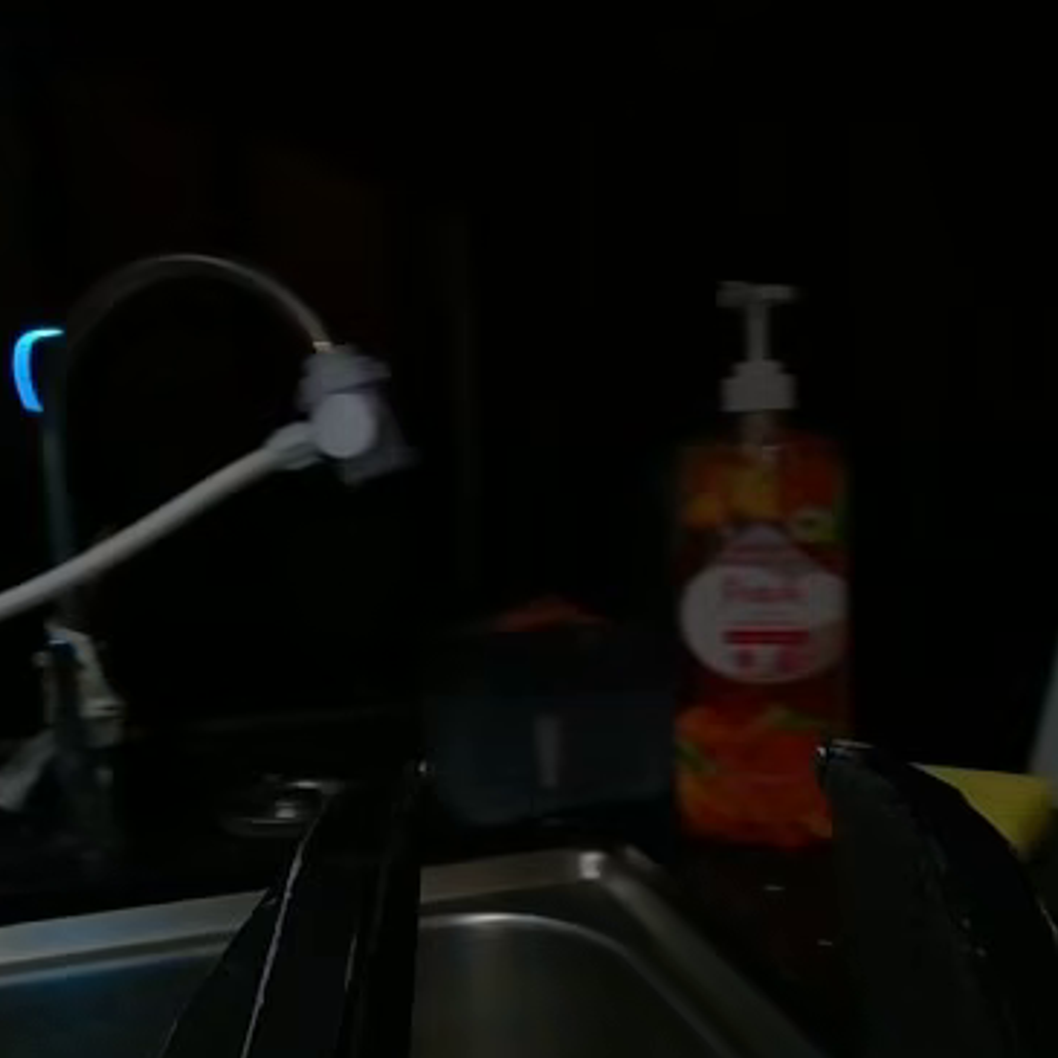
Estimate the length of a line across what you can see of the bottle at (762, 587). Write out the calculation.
True size ≈ 28.4 cm
Edges: (762, 285), (762, 844)
Size in pixels = 844 - 285 = 559 px
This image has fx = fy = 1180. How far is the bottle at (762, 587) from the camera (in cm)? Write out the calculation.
Depth = focal length · true size / size in pixels = 1180 · 28.4 / 559 = 59.9 cm
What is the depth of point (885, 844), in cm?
9.3
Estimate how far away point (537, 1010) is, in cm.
61.7
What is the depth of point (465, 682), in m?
0.662
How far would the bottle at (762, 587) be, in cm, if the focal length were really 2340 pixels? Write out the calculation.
Depth = focal length · true size / size in pixels = 2340 · 28.4 / 559 = 118.9 cm
